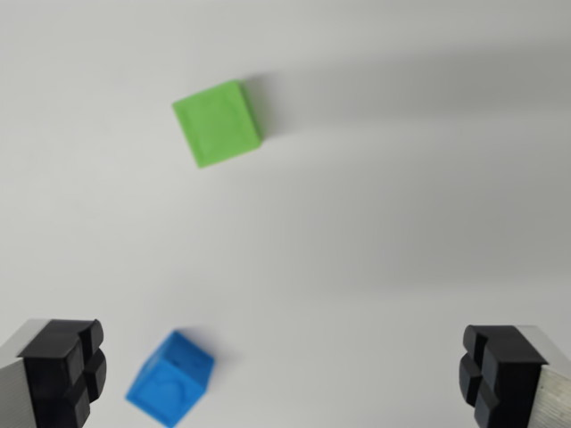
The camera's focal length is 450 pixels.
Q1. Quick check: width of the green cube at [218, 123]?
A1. 2 inches.

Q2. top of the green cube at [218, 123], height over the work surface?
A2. 2 inches.

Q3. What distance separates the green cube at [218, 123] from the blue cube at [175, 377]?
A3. 9 inches.

